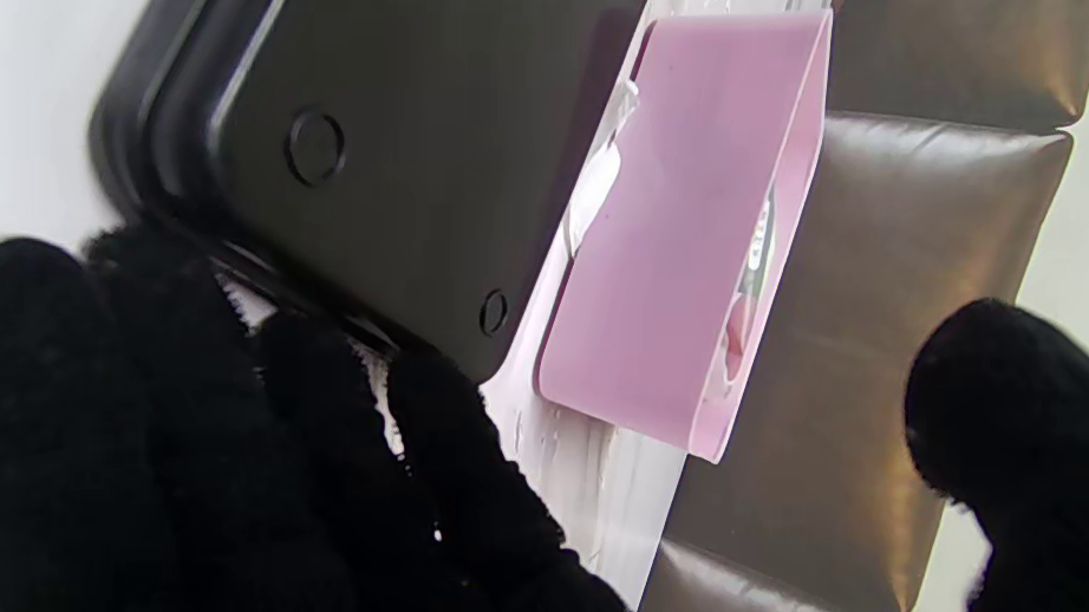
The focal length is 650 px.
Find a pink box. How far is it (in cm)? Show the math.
Pixel: (646, 360)
Opposite edges: (626, 425), (758, 16)
Size in the image = √((758 − 626)² + (425 − 16)²) = 430 px
True size ≈ 15.2 cm
Depth = focal length × true size ÷ size in the image = 650 × 15.2 ÷ 430 = 23.0 cm
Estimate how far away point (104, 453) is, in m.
0.067
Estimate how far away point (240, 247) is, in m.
0.092
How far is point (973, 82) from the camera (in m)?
0.504
